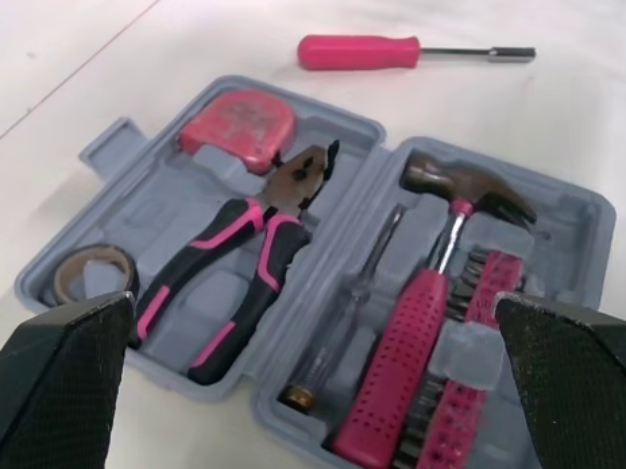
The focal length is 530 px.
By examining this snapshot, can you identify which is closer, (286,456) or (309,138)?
(286,456)

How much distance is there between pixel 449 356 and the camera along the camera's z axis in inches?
9.26

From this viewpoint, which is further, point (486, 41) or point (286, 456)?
point (486, 41)

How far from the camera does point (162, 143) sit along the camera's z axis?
1.008 feet

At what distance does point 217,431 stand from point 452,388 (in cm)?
10.0

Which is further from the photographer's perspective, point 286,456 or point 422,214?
point 422,214

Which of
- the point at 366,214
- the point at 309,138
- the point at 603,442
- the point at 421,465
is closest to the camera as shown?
the point at 603,442

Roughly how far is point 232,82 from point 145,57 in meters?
0.090

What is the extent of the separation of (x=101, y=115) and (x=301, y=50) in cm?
14.6

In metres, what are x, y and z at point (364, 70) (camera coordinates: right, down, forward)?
(0.037, -0.117, 0.391)

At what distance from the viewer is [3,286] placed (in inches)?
9.96

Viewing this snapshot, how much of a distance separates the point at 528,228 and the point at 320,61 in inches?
7.33

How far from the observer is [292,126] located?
32.2 centimetres

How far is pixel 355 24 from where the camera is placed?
0.431 meters

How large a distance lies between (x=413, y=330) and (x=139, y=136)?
18.6cm

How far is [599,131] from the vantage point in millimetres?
364

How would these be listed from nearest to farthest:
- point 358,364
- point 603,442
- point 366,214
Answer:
point 603,442 → point 358,364 → point 366,214

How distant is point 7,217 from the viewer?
283 mm

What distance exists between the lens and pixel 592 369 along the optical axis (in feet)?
0.250

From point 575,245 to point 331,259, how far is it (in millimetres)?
131

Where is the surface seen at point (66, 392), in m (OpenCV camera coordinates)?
(-0.033, 0.021, 0.067)

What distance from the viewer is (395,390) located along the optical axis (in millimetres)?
220

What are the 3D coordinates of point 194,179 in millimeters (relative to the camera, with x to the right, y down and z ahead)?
(-66, -31, 299)
